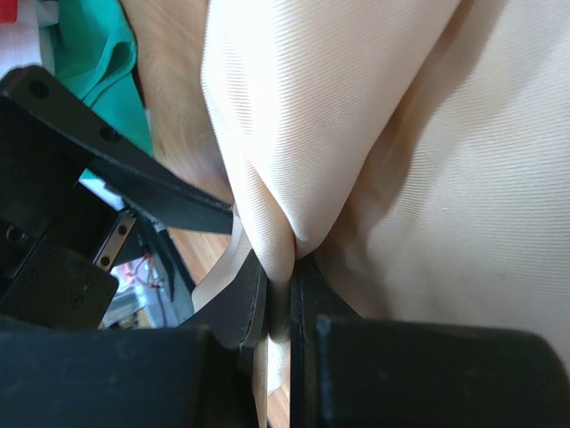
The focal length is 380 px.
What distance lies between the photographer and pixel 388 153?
4.10 inches

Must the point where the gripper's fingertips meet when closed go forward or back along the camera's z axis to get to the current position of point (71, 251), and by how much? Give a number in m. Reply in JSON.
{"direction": "forward", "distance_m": 0.035}

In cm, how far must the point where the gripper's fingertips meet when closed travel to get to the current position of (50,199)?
11.0

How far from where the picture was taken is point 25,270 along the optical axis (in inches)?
6.55

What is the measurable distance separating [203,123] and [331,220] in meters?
0.126

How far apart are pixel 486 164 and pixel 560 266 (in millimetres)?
25

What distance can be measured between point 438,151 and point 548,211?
0.026 meters

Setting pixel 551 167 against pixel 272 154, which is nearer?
pixel 551 167

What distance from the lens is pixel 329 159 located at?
96mm

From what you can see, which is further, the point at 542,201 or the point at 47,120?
the point at 47,120

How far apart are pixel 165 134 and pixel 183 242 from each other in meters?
0.107

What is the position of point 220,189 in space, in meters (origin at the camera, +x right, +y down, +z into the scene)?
(-0.038, -0.014, 0.223)

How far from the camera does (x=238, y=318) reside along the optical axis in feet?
0.262

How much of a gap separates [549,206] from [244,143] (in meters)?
0.070

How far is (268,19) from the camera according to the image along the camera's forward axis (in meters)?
0.079

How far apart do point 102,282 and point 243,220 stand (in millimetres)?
121

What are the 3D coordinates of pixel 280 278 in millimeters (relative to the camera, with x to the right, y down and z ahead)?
(-1, 19, 112)

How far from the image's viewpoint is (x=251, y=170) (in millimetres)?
105

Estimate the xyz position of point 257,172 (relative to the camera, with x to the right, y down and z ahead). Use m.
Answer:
(-0.007, -0.011, 0.104)

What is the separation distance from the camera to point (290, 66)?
3.16 inches

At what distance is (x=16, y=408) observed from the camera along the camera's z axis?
0.098ft

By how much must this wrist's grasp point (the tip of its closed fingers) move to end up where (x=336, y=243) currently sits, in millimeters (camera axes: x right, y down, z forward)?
(21, -6, -12)

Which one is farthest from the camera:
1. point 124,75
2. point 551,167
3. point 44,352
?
point 124,75

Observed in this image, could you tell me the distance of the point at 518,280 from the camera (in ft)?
0.281

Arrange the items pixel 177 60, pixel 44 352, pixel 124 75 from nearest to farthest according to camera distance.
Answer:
1. pixel 44 352
2. pixel 177 60
3. pixel 124 75

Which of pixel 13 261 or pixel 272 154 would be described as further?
pixel 13 261

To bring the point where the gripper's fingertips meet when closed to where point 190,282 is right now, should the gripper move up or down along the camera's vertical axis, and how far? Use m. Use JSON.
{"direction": "down", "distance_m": 0.058}
